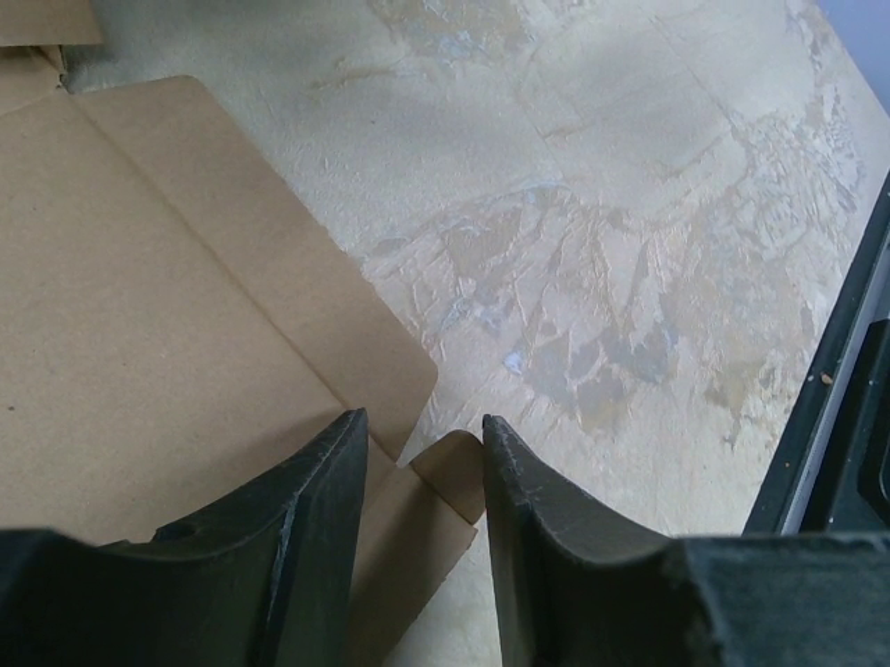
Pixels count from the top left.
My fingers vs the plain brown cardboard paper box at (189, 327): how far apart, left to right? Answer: 5.9 centimetres left.
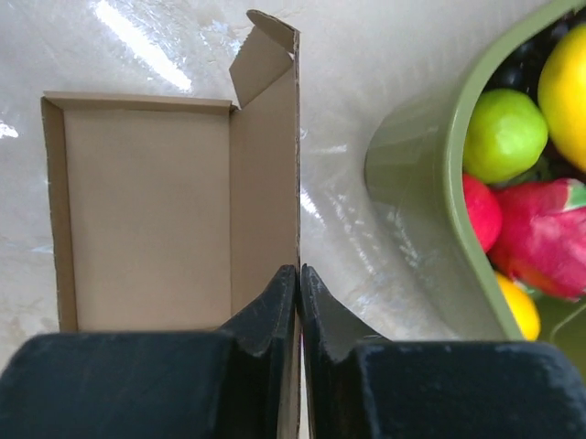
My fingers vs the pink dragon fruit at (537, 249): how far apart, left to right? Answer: 18.1 centimetres right.
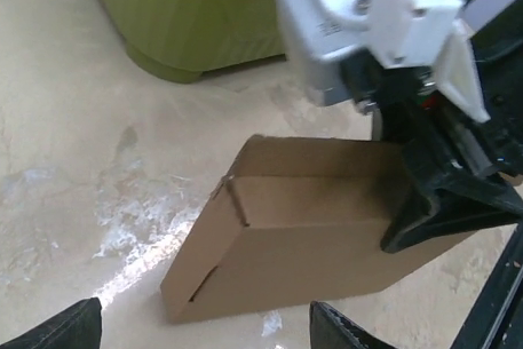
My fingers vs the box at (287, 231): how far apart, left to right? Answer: 3.8 centimetres right.
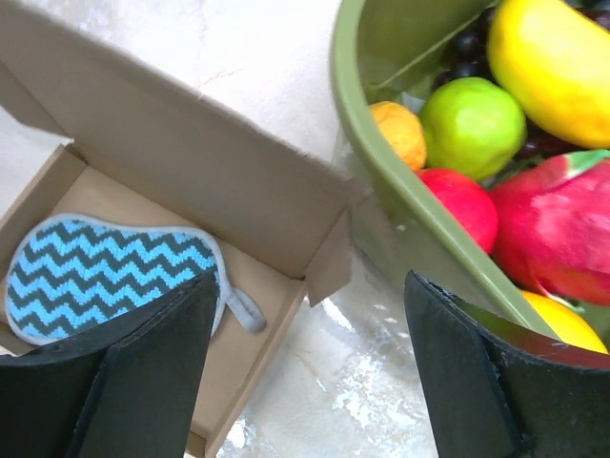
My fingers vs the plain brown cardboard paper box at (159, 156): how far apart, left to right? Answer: 7.8 centimetres left.
